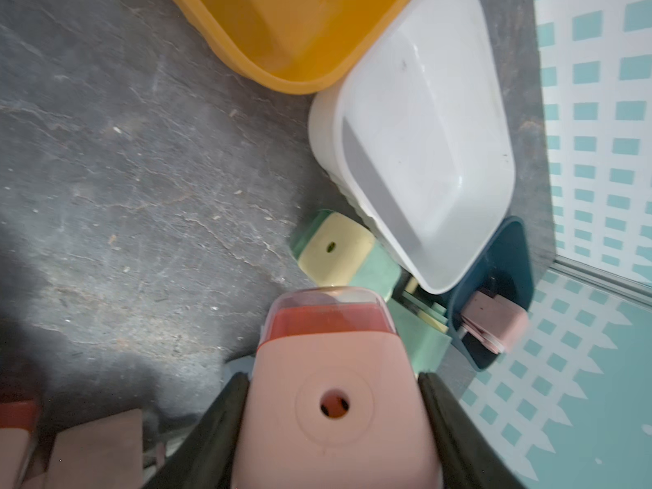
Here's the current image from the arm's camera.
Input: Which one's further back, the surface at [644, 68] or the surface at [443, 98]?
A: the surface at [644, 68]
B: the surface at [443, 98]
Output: A: the surface at [644, 68]
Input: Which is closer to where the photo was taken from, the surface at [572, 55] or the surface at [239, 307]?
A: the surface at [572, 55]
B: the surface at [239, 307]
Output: B: the surface at [239, 307]
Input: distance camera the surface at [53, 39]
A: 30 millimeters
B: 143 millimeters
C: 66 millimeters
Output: B: 143 millimeters
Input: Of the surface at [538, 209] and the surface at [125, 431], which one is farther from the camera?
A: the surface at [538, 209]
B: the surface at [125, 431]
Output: A: the surface at [538, 209]
